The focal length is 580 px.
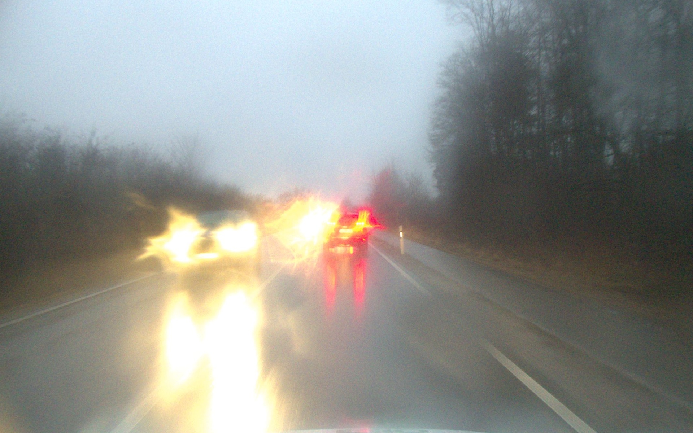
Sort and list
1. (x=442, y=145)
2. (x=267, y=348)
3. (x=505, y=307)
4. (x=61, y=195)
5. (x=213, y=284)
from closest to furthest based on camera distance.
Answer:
(x=267, y=348) < (x=505, y=307) < (x=213, y=284) < (x=61, y=195) < (x=442, y=145)

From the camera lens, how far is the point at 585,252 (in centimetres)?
1900

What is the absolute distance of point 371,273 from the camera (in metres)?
21.6

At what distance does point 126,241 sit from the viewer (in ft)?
82.5

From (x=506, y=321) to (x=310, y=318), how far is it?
299 cm

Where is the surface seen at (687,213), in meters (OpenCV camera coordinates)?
(15.25, 0.04, 26.53)

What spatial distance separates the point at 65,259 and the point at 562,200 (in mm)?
23645

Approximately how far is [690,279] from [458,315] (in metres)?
10.5

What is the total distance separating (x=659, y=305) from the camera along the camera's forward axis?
12107 millimetres

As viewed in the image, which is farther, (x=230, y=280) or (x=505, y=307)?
(x=230, y=280)

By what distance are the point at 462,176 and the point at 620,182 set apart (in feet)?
29.8

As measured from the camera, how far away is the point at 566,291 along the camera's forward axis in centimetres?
1343

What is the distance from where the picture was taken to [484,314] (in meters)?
9.47

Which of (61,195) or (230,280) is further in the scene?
(61,195)

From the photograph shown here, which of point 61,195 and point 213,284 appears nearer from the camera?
point 213,284

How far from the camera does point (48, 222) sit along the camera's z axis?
729 inches

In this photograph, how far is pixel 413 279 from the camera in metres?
13.7

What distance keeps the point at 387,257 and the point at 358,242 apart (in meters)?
1.34

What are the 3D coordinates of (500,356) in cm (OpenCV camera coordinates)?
(165, 152, 648)

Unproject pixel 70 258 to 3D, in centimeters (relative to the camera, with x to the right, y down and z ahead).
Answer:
(-961, 148, 1989)

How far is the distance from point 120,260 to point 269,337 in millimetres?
19249

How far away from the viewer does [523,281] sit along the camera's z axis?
49.3 feet

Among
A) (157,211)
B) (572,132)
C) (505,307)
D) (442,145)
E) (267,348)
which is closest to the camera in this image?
(267,348)
